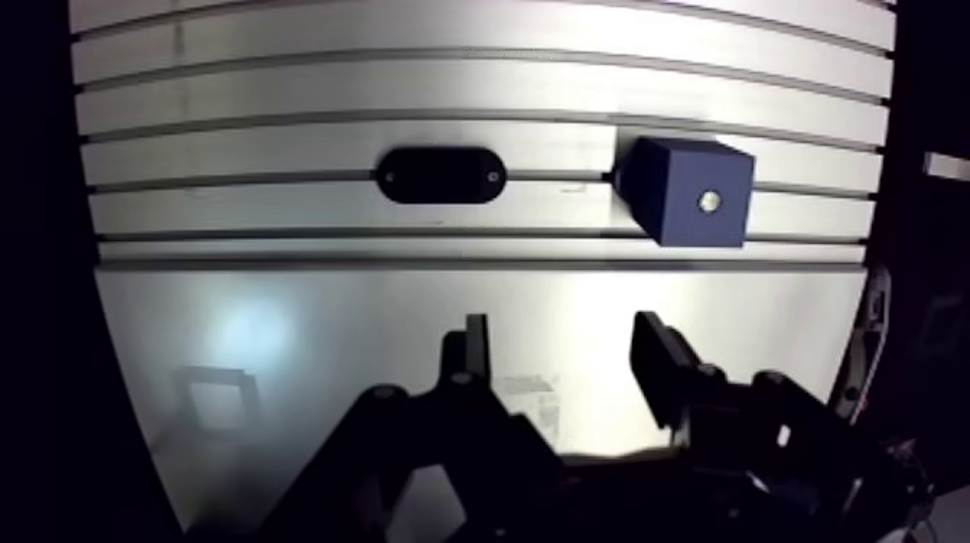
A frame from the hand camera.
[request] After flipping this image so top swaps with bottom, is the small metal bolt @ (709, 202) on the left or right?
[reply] right
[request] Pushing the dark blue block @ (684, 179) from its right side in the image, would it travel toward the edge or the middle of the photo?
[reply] the middle
